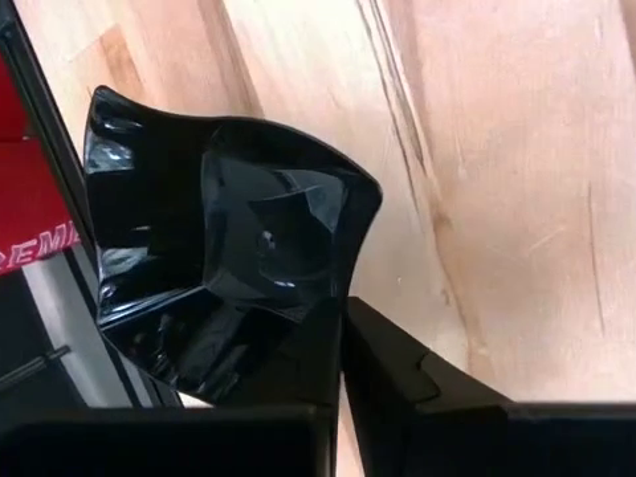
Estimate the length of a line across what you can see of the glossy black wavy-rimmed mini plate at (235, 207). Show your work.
Physical size ~ 7.7 cm
Edge pixels: (185, 391), (242, 118)
Size in the image = sqrt((242 - 185)**2 + (391 - 118)**2) = 279 px
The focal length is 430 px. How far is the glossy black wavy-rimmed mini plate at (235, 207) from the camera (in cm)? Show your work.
Distance = focal length * physical size / size in the image = 430 * 7.7 / 279 = 11.9 cm
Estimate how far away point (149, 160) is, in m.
0.117
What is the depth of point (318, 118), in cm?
12.2
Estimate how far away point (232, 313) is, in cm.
11.9
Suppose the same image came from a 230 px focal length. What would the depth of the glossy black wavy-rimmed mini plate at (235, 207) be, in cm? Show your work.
Distance = focal length * physical size / size in the image = 230 * 7.7 / 279 = 6.3 cm
